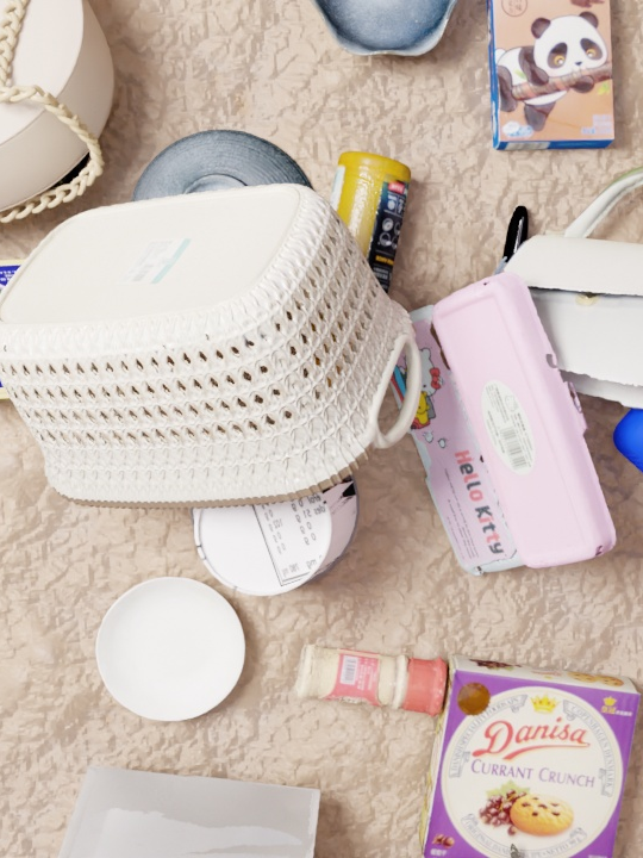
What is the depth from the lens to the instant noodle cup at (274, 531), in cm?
74.9
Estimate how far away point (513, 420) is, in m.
0.744
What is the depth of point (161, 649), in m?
0.780
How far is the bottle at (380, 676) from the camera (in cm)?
80.4
